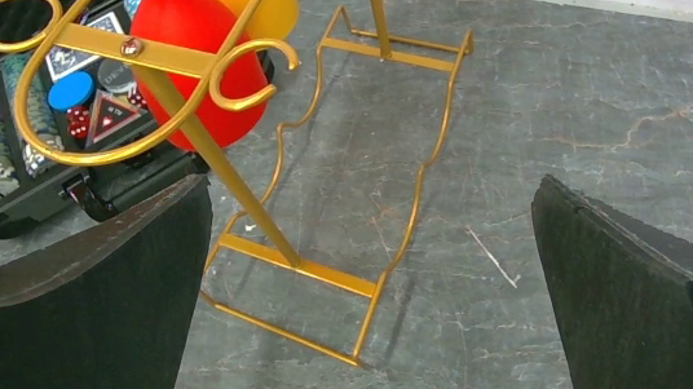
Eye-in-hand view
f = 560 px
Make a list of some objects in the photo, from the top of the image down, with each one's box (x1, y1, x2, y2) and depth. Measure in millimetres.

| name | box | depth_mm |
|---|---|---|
| poker chip | [48, 71, 94, 111] | 600 |
| red dice | [66, 106, 91, 140] | 577 |

